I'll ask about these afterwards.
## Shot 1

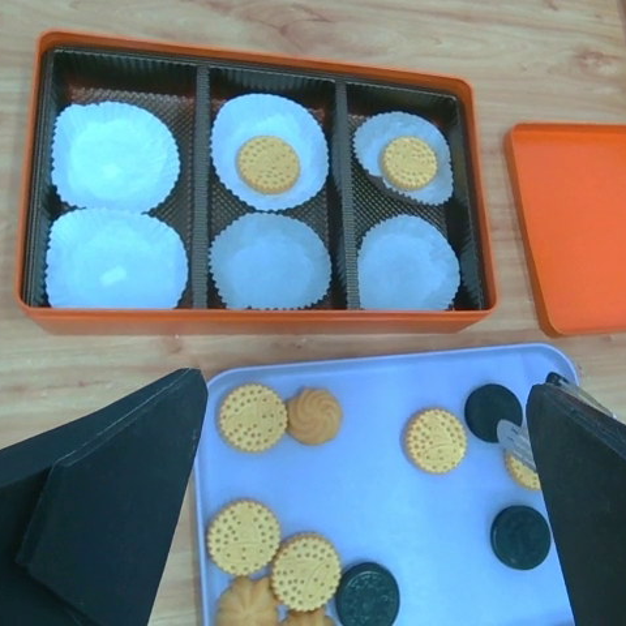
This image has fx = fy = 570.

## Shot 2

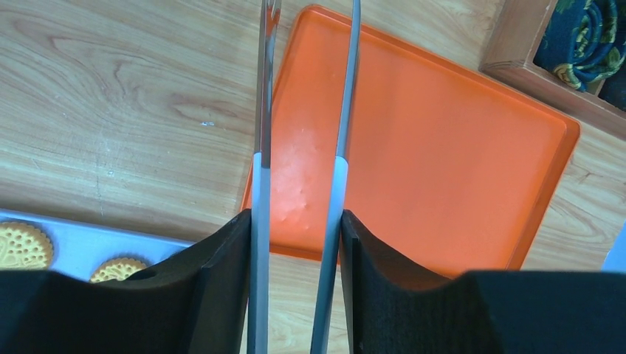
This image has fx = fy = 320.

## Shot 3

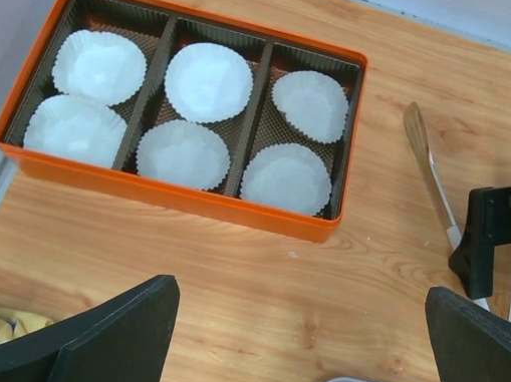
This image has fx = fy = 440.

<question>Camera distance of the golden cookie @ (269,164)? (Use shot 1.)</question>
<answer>About 0.437 m</answer>
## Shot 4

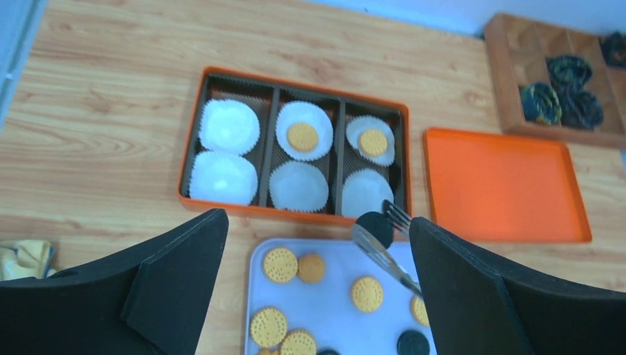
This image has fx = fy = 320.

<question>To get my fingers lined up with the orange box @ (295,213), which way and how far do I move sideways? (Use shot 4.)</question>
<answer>Left by 0.032 m</answer>
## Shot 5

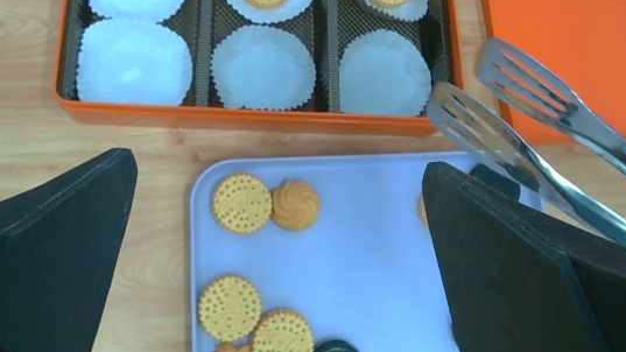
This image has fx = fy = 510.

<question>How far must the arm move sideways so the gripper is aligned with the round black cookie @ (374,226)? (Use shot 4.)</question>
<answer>Right by 0.062 m</answer>
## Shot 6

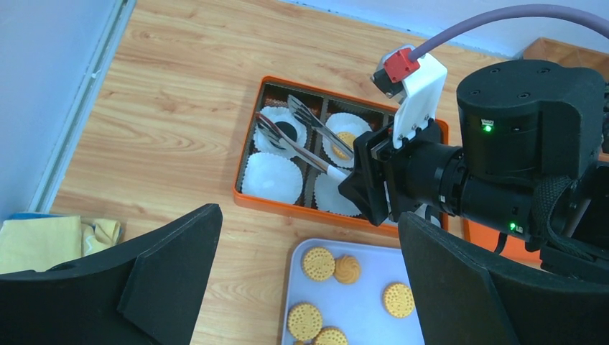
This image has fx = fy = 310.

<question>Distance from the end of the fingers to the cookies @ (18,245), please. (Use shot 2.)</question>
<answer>About 0.214 m</answer>
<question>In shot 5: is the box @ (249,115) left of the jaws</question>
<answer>Yep</answer>
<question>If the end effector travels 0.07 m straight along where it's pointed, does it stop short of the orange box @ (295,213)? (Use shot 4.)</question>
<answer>Yep</answer>
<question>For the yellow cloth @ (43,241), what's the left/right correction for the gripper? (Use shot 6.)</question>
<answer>Left by 0.318 m</answer>
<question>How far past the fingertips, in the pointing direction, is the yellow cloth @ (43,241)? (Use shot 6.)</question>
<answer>About 0.086 m</answer>
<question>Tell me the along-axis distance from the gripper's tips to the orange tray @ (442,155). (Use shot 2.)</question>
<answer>About 0.135 m</answer>
